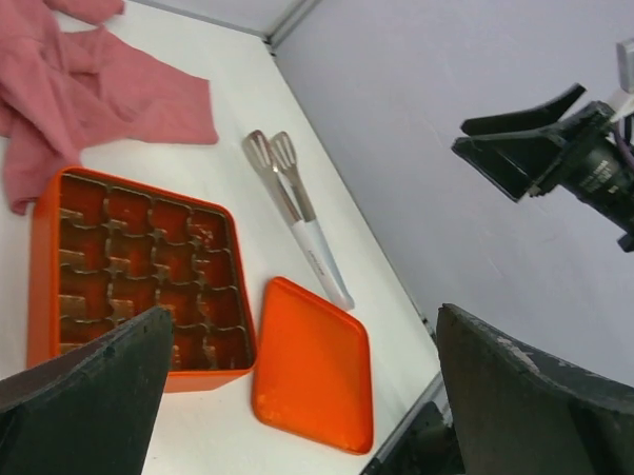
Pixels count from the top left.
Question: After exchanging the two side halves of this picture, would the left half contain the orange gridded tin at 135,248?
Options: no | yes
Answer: no

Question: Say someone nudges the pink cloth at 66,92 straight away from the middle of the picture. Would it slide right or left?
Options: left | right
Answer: left

